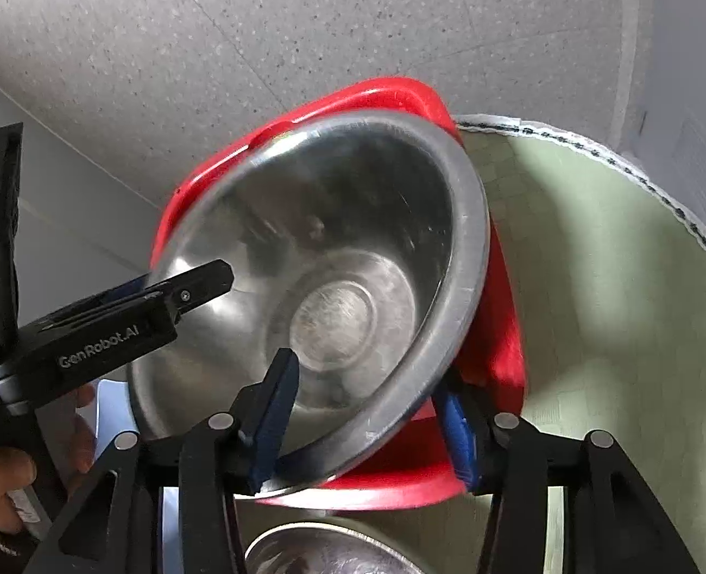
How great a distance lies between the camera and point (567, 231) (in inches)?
7.13

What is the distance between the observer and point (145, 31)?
517 millimetres

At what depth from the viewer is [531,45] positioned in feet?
2.135

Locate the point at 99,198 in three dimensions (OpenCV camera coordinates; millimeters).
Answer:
(-910, -303, 907)

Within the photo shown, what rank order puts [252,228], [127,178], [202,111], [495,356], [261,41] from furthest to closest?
[127,178] → [202,111] → [261,41] → [252,228] → [495,356]

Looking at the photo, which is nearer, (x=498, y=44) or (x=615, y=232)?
(x=615, y=232)

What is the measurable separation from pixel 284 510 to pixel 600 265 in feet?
0.901

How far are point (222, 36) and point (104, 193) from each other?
724mm

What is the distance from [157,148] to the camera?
34.65 inches

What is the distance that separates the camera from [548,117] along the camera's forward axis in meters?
0.892

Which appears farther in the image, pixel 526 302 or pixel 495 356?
pixel 526 302

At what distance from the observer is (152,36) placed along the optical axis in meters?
0.538

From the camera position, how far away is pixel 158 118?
78.1 centimetres

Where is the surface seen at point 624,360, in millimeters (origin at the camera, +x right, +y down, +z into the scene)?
(159, 46, 145)

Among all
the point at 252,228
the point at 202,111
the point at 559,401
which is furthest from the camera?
the point at 202,111

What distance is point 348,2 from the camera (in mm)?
568

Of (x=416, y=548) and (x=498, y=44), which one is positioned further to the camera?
(x=498, y=44)

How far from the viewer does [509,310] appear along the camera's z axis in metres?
0.118

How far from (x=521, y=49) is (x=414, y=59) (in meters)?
0.322

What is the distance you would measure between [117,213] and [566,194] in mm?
1309

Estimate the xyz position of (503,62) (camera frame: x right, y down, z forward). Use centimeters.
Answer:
(42.6, -63.5, 72.1)

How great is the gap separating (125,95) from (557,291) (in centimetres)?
106.8

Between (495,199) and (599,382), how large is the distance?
142mm
